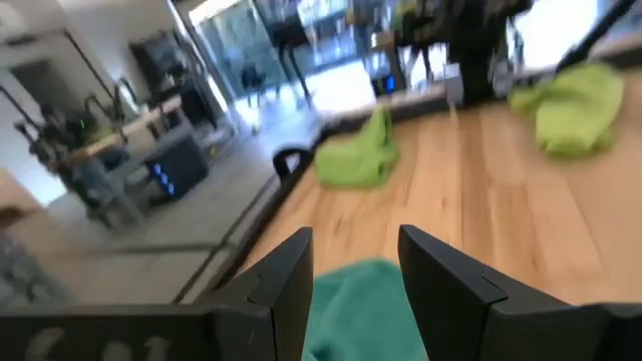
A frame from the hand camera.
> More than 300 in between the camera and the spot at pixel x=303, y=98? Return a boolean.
false
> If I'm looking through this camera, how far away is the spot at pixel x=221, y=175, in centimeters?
Roughly 361.9 cm.
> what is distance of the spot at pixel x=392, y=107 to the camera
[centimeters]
Roughly 76.5 cm.
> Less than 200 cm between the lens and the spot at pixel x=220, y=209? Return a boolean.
false
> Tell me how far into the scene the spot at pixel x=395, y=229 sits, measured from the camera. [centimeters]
Roughly 43.3 cm from the viewpoint.
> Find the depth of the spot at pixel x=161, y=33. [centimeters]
It's 435.1 cm away.
